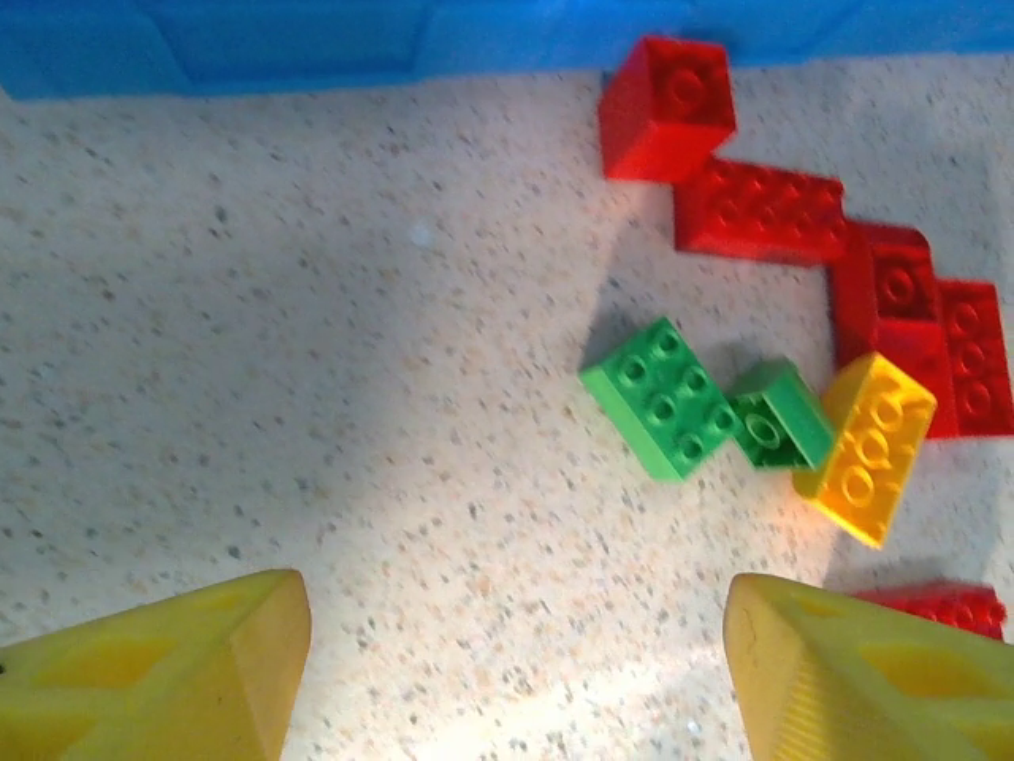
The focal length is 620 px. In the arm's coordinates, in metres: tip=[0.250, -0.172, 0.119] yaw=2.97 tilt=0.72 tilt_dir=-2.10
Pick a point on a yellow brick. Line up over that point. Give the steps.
Yellow brick: pixel (869, 447)
Where the gripper would land: (416, 549)
Error right in the image ≈ 0.161 m
Error up in the image ≈ 0.035 m
Image right, in the arm's axes = (cos(yaw), sin(yaw)) = (cos(2.97), sin(2.97)) = (-0.985, 0.171)
Image up, in the arm's axes = (-sin(yaw), cos(yaw)) = (-0.171, -0.985)
Move = error right × image right + error up × image up = 0.161 × (-0.985, 0.171) + 0.035 × (-0.171, -0.985) = (-0.165, -0.007) m
New position = tip + move = (0.250, -0.172) + (-0.165, -0.007) = (0.085, -0.179) m
Length of the move = √((-0.165)² + (-0.007)²) = 0.165 m
Lined up before moving (within 0.02 m)? 0.165 ≥ 0.02, so no
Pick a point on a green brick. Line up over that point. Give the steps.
Green brick: pixel (663, 397)
Where the gripper would land: (416, 549)
Error right in the image ≈ 0.075 m
Error up in the image ≈ 0.048 m
Image right, in the arm's axes = (cos(yaw), sin(yaw)) = (cos(2.97), sin(2.97)) = (-0.985, 0.171)
Image up, in the arm's axes = (-sin(yaw), cos(yaw)) = (-0.171, -0.985)
Move = error right × image right + error up × image up = 0.075 × (-0.985, 0.171) + 0.048 × (-0.171, -0.985) = (-0.082, -0.034) m
New position = tip + move = (0.250, -0.172) + (-0.082, -0.034) = (0.168, -0.206) m
Length of the move = √((-0.082)² + (-0.034)²) = 0.089 m
Lined up before moving (within 0.02 m)? 0.089 ≥ 0.02, so no
